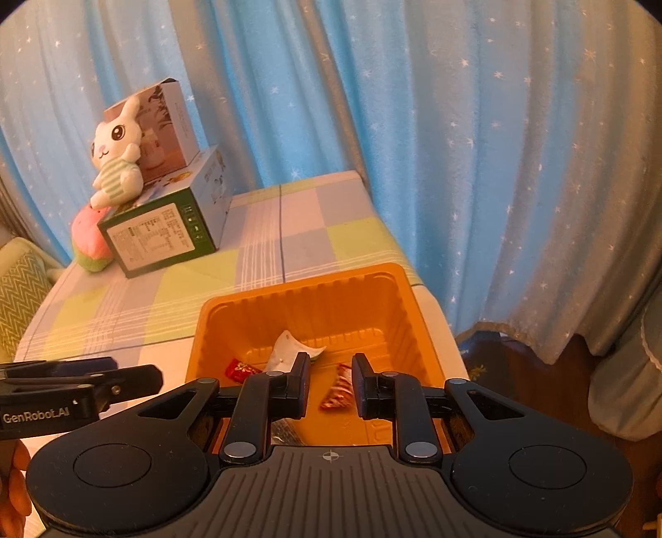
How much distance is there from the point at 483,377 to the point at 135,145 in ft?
4.06

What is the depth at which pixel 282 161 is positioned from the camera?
2.482 feet

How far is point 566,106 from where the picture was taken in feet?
1.55

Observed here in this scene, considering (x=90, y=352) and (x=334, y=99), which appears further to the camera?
(x=334, y=99)

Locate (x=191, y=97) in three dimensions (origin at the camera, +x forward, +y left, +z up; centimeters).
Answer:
(56.7, 31.8, 43.5)

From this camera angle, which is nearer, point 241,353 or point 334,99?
point 241,353

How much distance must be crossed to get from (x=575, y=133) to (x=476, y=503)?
849 mm

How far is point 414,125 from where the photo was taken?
2.082 ft

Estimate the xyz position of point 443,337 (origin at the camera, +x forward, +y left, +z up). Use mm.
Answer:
(309, -120, -53)

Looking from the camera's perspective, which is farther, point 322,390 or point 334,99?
point 334,99

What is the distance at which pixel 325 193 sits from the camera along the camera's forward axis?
1.980 ft

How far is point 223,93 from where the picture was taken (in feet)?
1.81

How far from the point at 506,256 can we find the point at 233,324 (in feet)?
2.79

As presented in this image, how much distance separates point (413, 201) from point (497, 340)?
2.359 ft

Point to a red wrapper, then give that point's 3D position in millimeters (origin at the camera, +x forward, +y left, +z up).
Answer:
[337,391], at (274, -8, -96)

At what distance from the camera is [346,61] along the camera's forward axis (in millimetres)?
538

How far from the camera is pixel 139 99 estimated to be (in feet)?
1.37

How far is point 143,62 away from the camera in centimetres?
53.2
